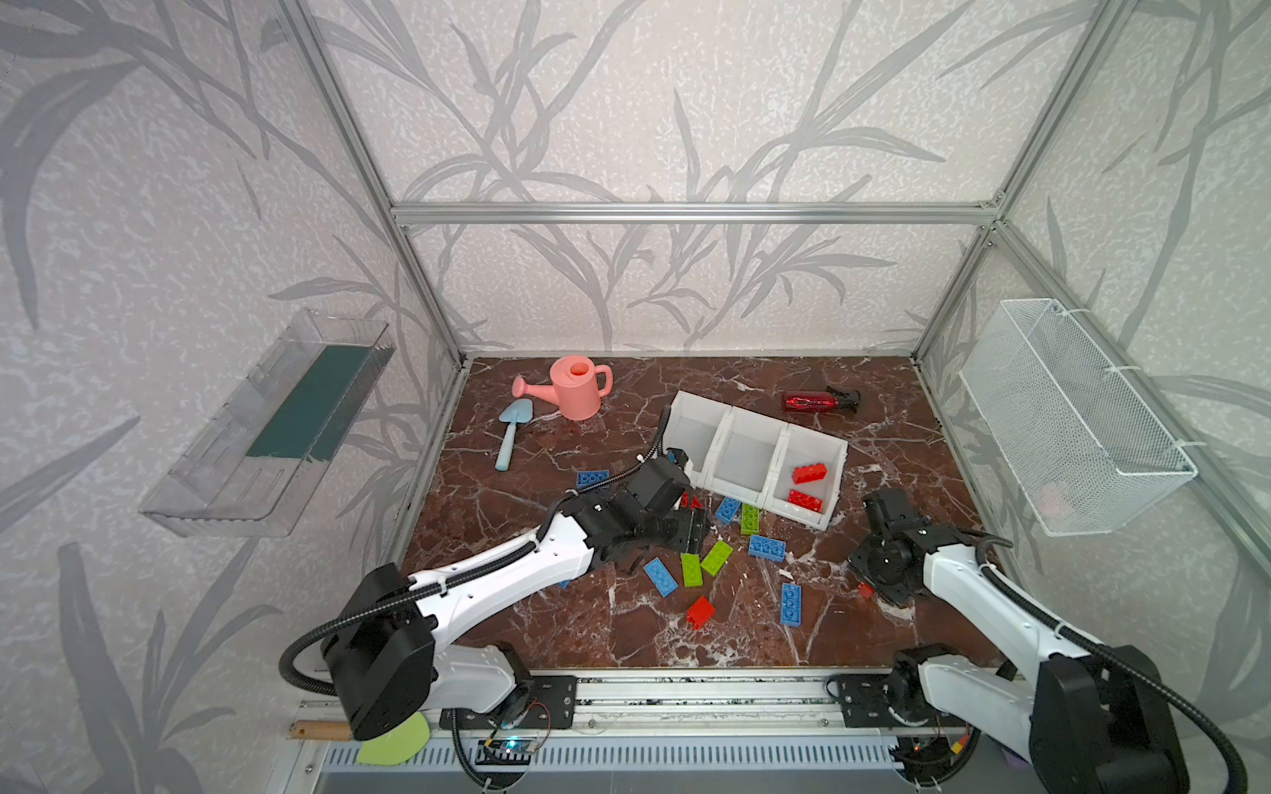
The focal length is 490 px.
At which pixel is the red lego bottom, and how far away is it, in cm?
(702, 610), 81.6 cm
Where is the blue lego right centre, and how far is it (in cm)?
(760, 546), 89.7 cm
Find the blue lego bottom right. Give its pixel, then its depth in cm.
(792, 593), 84.0 cm
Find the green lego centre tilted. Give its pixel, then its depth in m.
(715, 558), 0.893 m
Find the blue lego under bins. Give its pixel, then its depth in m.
(729, 509), 0.946 m
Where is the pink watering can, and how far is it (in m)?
(578, 386), 1.026 m
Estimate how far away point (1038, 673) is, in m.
0.43
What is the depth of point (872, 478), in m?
1.01
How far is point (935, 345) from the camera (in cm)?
121.8
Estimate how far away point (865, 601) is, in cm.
85.2
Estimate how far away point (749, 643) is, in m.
0.81
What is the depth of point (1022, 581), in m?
0.92
